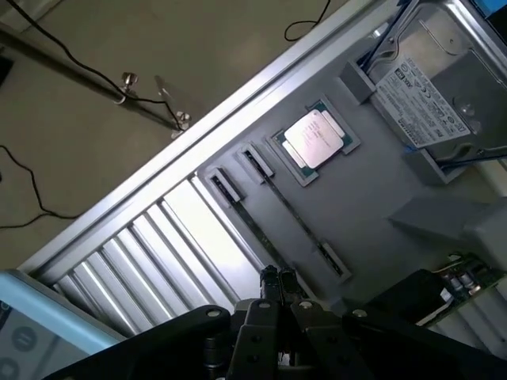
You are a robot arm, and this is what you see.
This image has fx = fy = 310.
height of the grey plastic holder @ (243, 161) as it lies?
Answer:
I'd say 2.8 cm.
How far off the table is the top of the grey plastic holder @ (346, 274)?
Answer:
It reaches 2.1 cm.
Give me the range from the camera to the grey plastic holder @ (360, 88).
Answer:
Its depth is about 26.0 cm.
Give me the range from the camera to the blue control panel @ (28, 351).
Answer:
27.8 cm or so.
